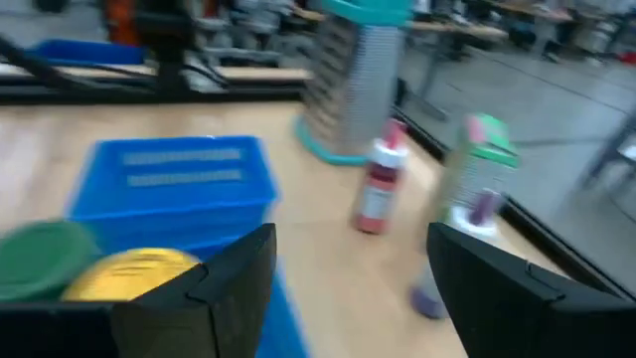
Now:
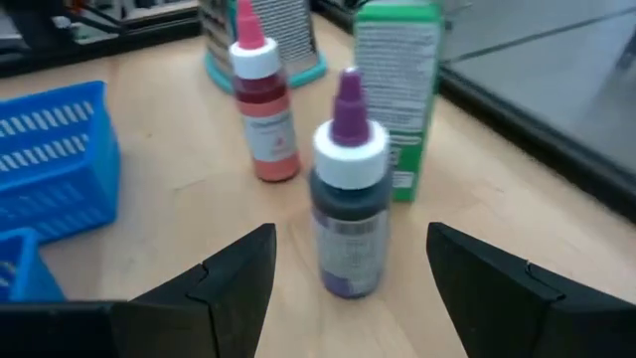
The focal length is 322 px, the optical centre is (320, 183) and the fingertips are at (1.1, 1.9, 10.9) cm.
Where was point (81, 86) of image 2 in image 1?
[245, 137]
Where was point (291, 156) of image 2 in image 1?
[384, 218]
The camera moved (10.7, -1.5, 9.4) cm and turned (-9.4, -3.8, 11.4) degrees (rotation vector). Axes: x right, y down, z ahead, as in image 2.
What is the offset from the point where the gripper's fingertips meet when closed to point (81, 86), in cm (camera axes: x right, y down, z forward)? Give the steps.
Same point in image 1: (245, 137)
Lens distortion: small
Corrected for the turn = (245, 137) rotated by (9.4, 3.8, -11.4) degrees = (252, 97)
Parallax in x = 252 - 81 = 171 px
Pixels from centre = 252 - 320 = -68 px
Depth = (focal length * move right - pixels from centre * move ahead) / parallax = (322 * 10.7 - (-68) * 9.4) / 171 = (3445.4 - (-639.2)) / 171 = 4084.6 / 171 = 23.9 cm
Right of the camera ~ -18.0 cm
Down from the camera ~ -7.3 cm
Offset = (right, down, depth) - fingertips = (-18.0, -7.3, 23.9) - (1.1, 1.9, 10.9) = (-19.1, -9.2, 13.0) cm
If I closed now, would that point be between the fingertips? no
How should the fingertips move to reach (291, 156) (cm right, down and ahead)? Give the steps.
Same point in image 1: (384, 218)
Lens distortion: small
Corrected for the turn = (384, 218) rotated by (9.4, 3.8, -11.4) degrees = (407, 150)
Parallax in x = 407 - 291 = 116 px
Pixels from centre = 407 - 320 = 87 px
Depth = (focal length * move right - pixels from centre * move ahead) / parallax = (322 * 10.7 - 87 * 9.4) / 116 = (3445.4 - 817.8) / 116 = 2627.6 / 116 = 22.7 cm
Right of the camera = (x - centre x) * depth / focal length = (291 - 320) * 22.7 / 322 = -2.0 cm
Down from the camera = (y - centre y) * depth / focal length = (156 - 183) * 22.7 / 322 = -1.9 cm
Offset = (right, down, depth) - fingertips = (-2.0, -1.9, 22.7) - (1.1, 1.9, 10.9) = (-3.1, -3.8, 11.8) cm
If I closed now, would that point be between the fingertips? no
